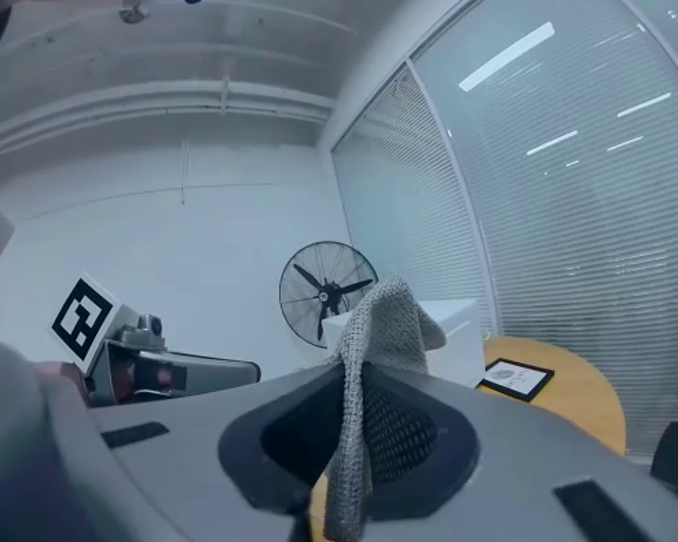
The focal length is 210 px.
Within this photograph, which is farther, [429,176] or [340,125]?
[340,125]

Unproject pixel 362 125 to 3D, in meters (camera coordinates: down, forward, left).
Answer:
(-1.114, 1.385, -0.166)

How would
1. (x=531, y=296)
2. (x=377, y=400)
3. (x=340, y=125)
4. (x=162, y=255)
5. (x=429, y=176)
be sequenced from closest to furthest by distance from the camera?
(x=377, y=400), (x=531, y=296), (x=429, y=176), (x=162, y=255), (x=340, y=125)

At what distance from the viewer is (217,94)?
46.83 inches

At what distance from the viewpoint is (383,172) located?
131.4 cm

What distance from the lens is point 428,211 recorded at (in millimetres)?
1069

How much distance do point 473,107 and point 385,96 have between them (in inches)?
26.90

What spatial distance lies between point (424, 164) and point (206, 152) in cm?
178.5

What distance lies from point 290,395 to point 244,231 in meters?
1.757

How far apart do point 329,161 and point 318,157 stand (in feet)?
0.731

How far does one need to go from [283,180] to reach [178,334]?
5.096 ft

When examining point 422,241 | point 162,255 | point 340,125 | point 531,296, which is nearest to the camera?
point 531,296

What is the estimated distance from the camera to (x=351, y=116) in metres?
1.444

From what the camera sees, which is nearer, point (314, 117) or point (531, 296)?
point (531, 296)

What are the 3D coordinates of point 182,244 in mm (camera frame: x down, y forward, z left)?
(-194, 1395, 1204)

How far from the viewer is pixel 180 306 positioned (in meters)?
1.350

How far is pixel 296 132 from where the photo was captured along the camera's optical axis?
1.934m

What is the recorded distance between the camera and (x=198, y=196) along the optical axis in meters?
1.479

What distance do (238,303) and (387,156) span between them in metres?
1.520

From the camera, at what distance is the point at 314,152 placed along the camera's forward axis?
198.9 cm

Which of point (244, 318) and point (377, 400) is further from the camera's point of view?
point (244, 318)

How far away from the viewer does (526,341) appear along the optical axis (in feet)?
2.013

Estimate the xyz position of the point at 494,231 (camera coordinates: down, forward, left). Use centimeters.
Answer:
(-17.0, 77.0, -68.5)
